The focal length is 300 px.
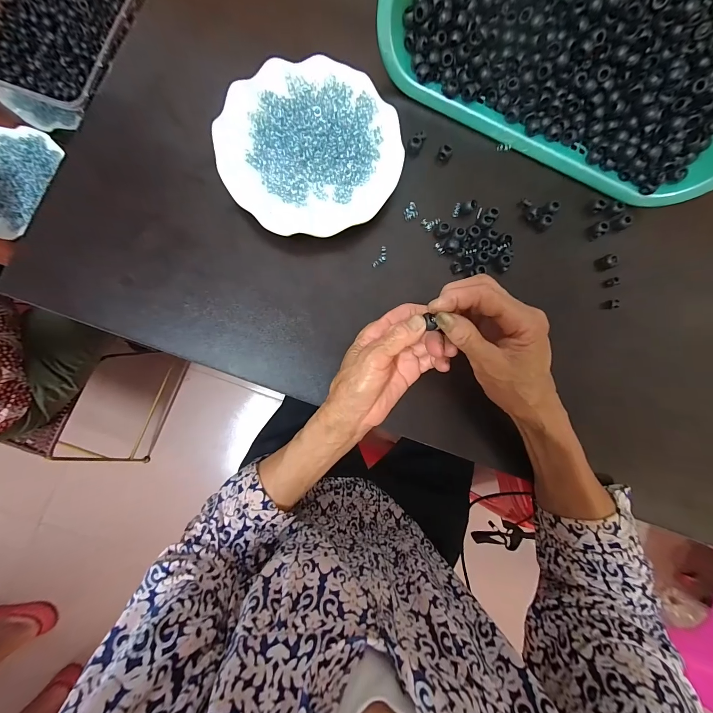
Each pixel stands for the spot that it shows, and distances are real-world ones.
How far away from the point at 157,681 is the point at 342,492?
10.26 inches

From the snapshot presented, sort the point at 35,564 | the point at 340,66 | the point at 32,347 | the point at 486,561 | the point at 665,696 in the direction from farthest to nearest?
1. the point at 35,564
2. the point at 486,561
3. the point at 32,347
4. the point at 340,66
5. the point at 665,696

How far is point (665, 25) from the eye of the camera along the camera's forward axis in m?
0.285

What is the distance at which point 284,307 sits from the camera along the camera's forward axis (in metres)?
0.314

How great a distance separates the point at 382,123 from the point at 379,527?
0.475m

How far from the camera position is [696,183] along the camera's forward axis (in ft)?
1.042

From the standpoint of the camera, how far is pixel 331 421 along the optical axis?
0.270 m

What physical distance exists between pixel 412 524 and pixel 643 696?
0.749 feet

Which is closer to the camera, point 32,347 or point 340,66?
point 340,66

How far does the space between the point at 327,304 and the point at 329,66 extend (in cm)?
24.5

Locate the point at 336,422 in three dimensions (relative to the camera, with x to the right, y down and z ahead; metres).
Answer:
(-0.018, 0.059, 0.269)

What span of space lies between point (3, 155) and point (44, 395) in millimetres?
401

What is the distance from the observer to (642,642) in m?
0.241

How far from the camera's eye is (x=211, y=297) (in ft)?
1.000

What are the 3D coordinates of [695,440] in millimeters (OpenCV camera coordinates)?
(394, 98, 350)

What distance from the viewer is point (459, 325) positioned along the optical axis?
24.4 centimetres

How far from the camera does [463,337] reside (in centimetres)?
24.3

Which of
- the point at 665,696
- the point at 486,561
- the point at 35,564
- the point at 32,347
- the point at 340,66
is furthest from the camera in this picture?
the point at 35,564

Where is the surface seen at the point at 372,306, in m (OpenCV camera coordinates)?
(0.017, -0.054, 0.325)

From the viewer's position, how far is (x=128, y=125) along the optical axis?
12.77 inches

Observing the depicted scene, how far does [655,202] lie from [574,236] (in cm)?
8.7

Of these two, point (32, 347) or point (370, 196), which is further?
point (32, 347)
